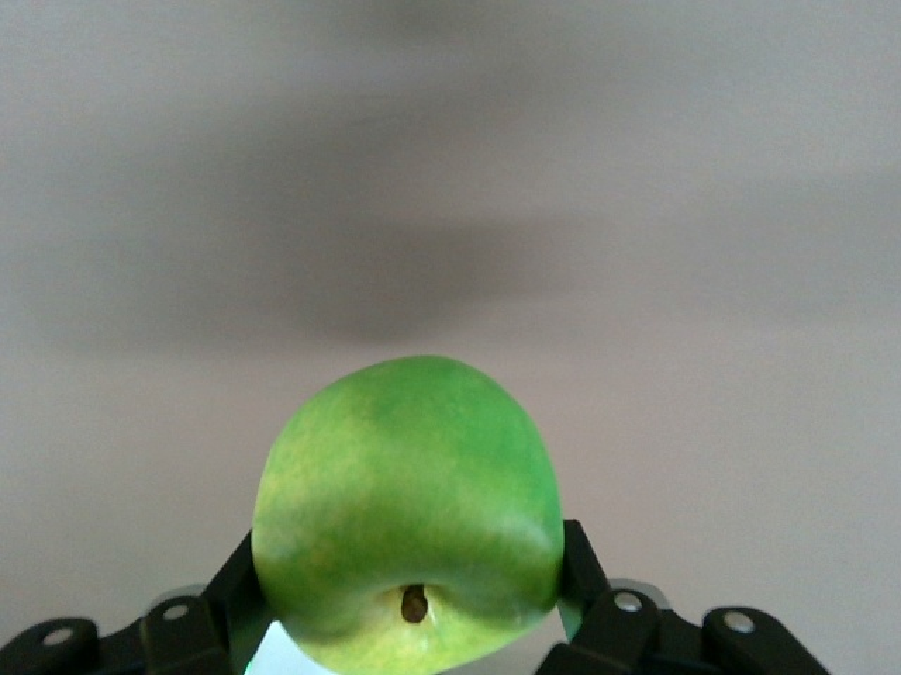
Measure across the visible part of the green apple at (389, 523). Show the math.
Physical size ≈ 7.4 cm
Edges: (256, 568), (552, 469)
Apparent size = √((552 − 256)² + (568 − 469)²) = 312 px
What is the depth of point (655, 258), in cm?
28.3
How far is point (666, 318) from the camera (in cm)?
30.5
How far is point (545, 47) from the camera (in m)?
0.228
